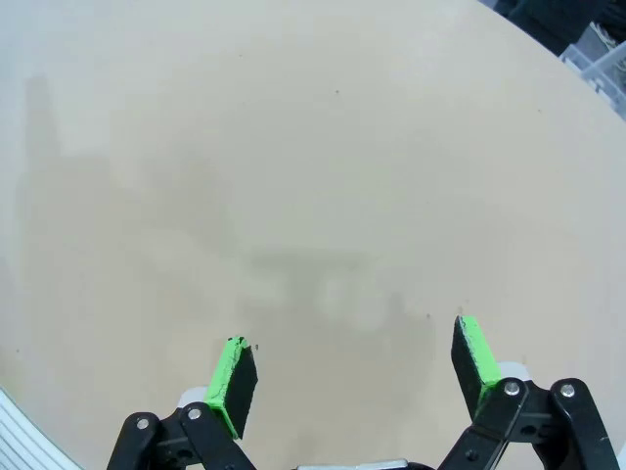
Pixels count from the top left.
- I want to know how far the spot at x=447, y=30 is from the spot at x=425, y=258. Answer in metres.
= 0.233
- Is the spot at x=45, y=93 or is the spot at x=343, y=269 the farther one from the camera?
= spot at x=45, y=93
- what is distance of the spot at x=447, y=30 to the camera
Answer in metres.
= 0.295
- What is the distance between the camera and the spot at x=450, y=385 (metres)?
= 0.242
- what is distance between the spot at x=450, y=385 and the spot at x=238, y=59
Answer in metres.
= 0.329
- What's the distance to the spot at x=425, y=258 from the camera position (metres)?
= 0.259
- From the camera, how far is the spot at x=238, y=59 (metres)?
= 0.294
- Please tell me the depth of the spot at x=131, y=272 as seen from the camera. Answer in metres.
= 0.265
